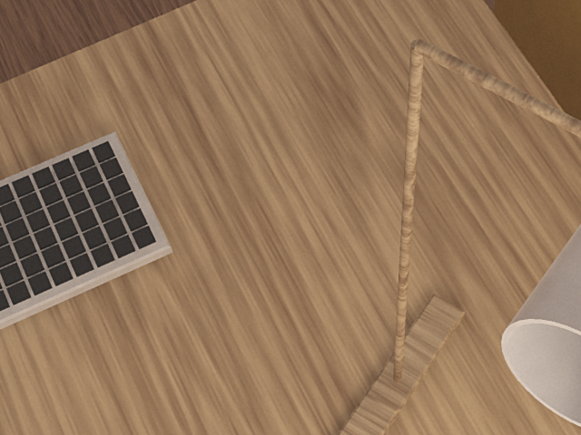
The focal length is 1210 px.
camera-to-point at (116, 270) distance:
102.3 centimeters.
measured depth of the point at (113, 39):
114.9 centimeters.
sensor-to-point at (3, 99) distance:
112.5 centimeters.
